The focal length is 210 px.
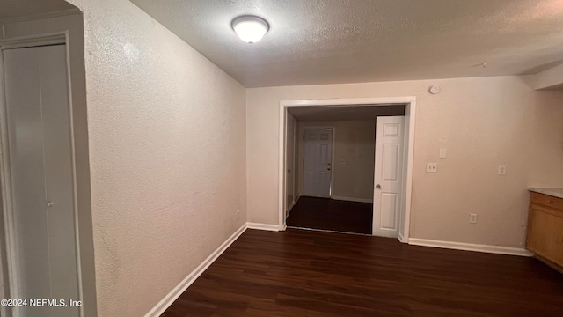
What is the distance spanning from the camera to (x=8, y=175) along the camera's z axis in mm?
1414

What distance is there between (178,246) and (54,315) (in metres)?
0.83

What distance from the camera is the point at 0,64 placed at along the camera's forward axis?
4.49 feet

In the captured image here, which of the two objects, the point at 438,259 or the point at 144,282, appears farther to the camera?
the point at 438,259

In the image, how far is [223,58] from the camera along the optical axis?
2.34 meters

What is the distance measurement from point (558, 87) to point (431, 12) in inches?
96.6

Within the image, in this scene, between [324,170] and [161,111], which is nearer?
[161,111]

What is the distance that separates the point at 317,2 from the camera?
55.2 inches

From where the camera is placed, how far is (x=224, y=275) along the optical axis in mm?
2340

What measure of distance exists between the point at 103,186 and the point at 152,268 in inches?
32.8

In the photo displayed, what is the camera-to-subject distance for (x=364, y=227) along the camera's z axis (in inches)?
151

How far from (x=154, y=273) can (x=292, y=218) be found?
281cm

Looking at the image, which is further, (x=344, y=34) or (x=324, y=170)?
(x=324, y=170)

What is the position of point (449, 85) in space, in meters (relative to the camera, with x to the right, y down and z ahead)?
(2.28, -0.99, 2.89)

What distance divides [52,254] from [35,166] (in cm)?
59

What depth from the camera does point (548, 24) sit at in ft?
5.21

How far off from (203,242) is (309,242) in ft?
4.93

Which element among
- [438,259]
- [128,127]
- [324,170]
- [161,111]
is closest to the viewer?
[128,127]

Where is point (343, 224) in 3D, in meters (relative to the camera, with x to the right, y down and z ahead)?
(1.16, 1.23, 4.00)

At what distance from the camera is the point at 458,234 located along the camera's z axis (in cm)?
299

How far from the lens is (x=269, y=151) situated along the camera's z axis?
352cm

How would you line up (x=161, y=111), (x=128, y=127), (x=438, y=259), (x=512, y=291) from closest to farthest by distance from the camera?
(x=128, y=127) < (x=161, y=111) < (x=512, y=291) < (x=438, y=259)

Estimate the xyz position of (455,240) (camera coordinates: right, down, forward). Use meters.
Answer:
(2.44, 1.16, 3.00)
